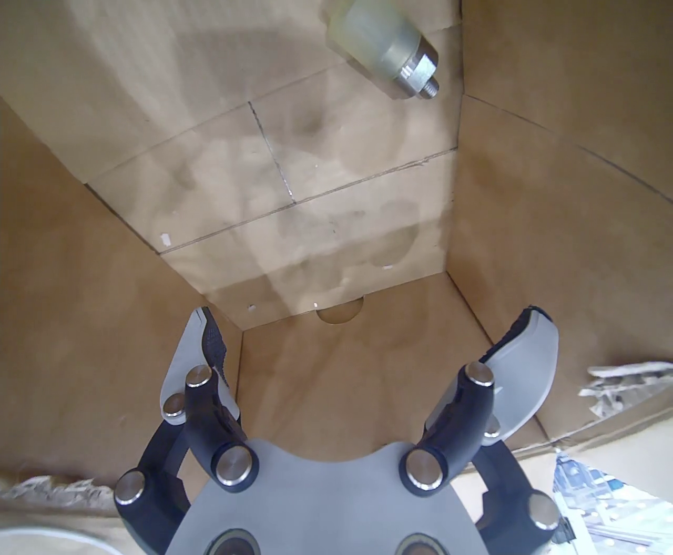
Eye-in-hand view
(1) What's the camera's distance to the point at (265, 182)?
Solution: I'd say 15.9 centimetres.
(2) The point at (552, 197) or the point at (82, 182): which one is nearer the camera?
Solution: Going with the point at (552, 197).
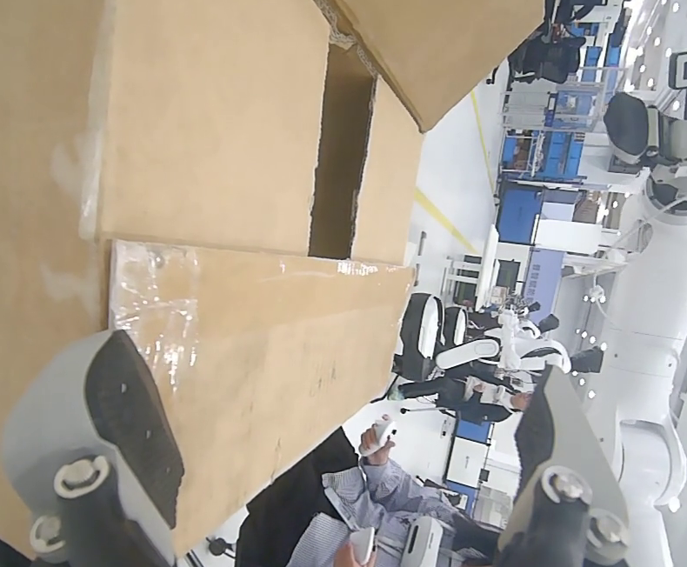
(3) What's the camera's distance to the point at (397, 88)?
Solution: I'd say 29.8 centimetres.
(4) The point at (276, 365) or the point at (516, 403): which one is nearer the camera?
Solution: Going with the point at (276, 365).
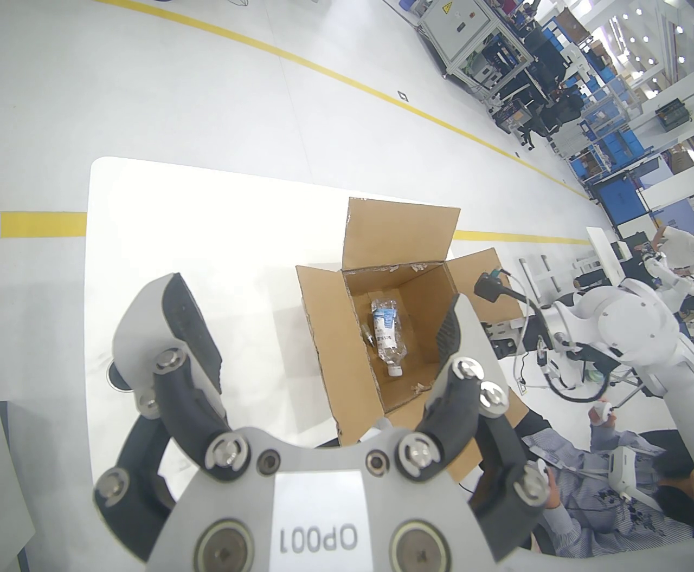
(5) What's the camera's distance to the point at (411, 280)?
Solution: I'd say 68.0 centimetres.
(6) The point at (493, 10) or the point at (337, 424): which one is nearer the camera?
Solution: Going with the point at (337, 424).
